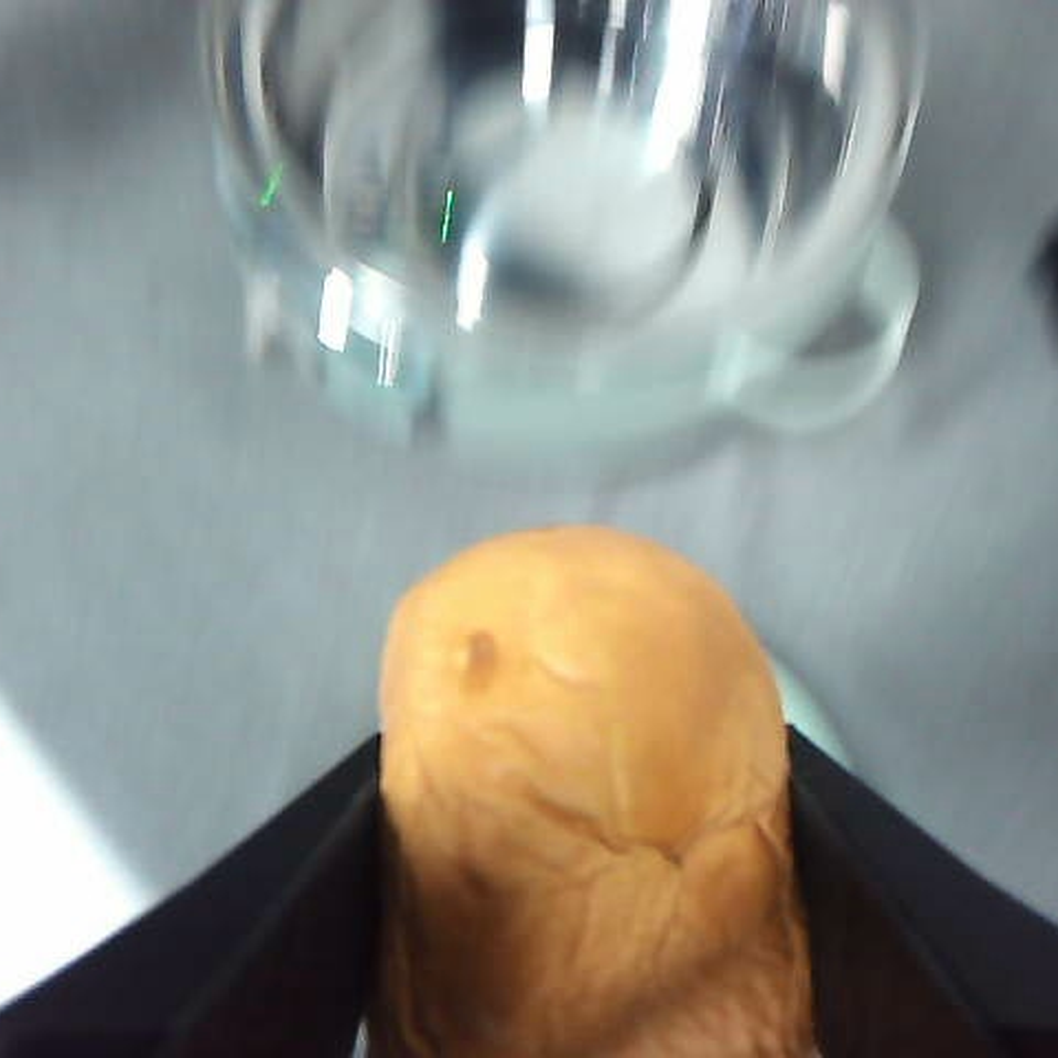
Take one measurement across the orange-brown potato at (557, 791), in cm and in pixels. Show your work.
Physical size ≈ 4.4 cm
Endpoints: (382, 791), (787, 791)
Size in the image = 787 − 382 = 405 px
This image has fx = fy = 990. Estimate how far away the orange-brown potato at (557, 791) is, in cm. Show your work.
Distance from the camera = focal length × physical size ÷ size in the image = 990 × 4.4 ÷ 405 = 10.8 cm
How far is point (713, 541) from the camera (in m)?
0.439
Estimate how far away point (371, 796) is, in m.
0.106
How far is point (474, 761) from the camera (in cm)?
10.1
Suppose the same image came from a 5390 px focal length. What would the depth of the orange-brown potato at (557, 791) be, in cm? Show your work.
Distance from the camera = focal length × physical size ÷ size in the image = 5390 × 4.4 ÷ 405 = 58.6 cm
